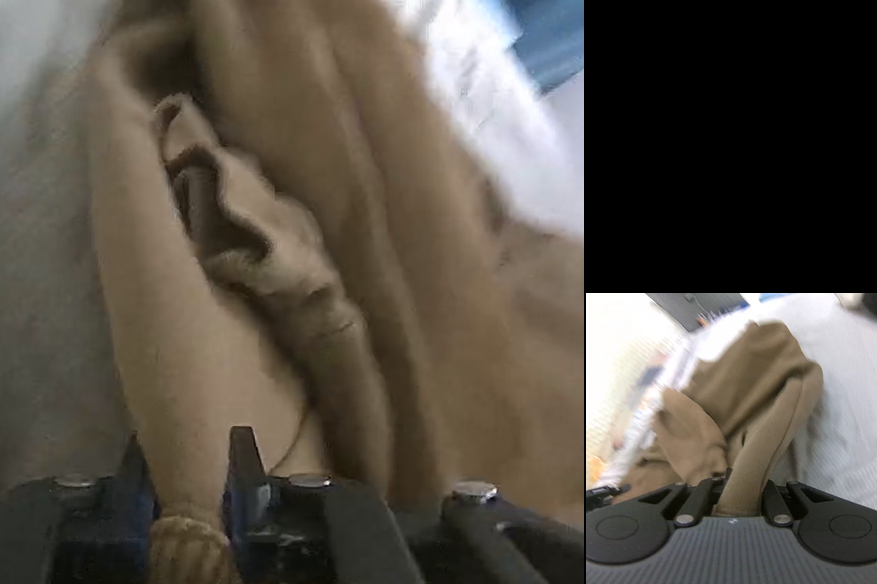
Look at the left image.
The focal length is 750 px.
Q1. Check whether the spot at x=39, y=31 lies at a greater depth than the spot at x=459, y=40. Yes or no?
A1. no

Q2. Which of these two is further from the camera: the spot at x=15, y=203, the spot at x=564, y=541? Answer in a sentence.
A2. Of the spot at x=15, y=203 and the spot at x=564, y=541, the one farther from the camera is the spot at x=15, y=203.

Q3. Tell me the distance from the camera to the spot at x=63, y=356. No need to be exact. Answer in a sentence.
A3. The z-distance from the camera to the spot at x=63, y=356 is 285 millimetres.

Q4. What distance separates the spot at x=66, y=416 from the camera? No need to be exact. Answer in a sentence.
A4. The spot at x=66, y=416 appears at a camera distance of 276 millimetres.

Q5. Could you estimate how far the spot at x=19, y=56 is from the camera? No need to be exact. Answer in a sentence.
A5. Seen from the camera, the spot at x=19, y=56 lies at a depth of 338 millimetres.

